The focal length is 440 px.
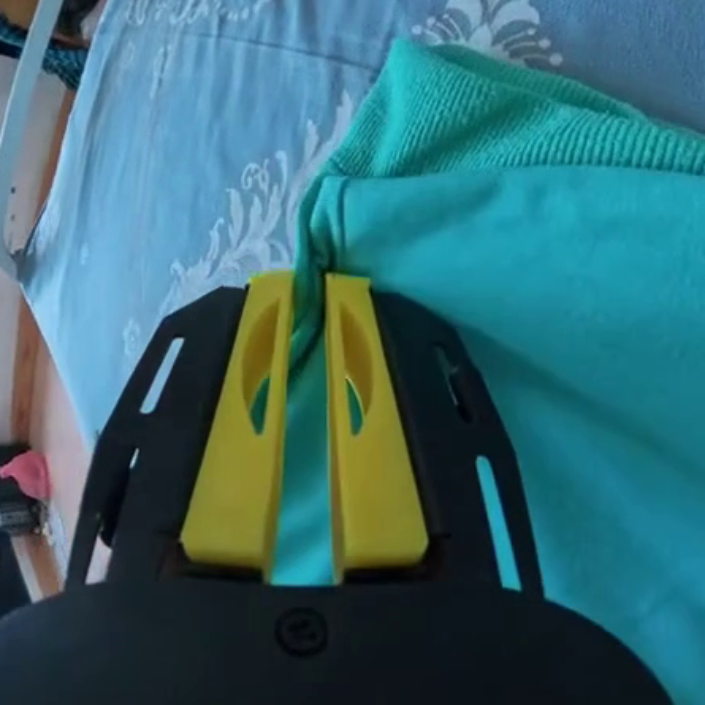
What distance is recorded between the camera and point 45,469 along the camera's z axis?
343.6 cm

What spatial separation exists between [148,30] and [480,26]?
0.520 metres

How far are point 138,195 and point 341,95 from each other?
319mm

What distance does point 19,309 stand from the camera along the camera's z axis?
319.2 centimetres

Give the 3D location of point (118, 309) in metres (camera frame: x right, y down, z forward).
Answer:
(-0.296, -0.049, 0.508)

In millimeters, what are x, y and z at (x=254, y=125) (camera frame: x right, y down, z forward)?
(-81, -189, 333)

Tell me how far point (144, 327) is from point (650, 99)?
1.598ft

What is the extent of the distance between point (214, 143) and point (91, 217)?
0.340 metres

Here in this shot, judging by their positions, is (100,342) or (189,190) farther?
(100,342)

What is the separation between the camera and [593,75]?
17.5 cm

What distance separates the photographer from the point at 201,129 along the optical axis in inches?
15.11

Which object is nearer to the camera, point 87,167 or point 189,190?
point 189,190

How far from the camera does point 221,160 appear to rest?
36.3cm

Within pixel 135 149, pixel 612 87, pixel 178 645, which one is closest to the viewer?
pixel 178 645

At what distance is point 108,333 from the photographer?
0.529m

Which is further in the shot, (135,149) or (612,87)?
(135,149)

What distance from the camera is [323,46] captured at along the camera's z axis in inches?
11.04

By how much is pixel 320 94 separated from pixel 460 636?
0.325 metres

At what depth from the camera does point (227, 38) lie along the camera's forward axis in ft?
1.168

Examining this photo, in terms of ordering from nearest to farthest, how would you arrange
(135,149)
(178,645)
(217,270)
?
1. (178,645)
2. (217,270)
3. (135,149)

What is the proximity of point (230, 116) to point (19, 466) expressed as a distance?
4374 mm

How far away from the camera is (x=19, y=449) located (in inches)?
143.73

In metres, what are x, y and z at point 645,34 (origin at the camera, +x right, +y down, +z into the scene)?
(0.149, -0.146, 0.154)
